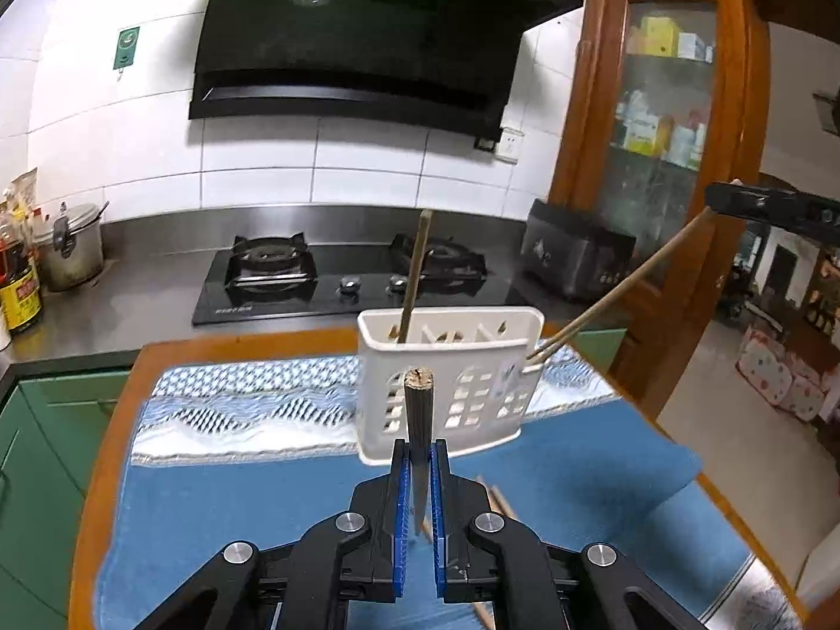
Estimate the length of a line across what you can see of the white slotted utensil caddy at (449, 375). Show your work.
Physical size ≈ 15.3 cm
Endpoints: (448, 308), (451, 455)
Size in the image = sqrt((451 - 448)^2 + (455 - 308)^2) = 147 px
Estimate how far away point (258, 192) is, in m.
0.870
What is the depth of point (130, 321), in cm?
53.0
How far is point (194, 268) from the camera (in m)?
0.756
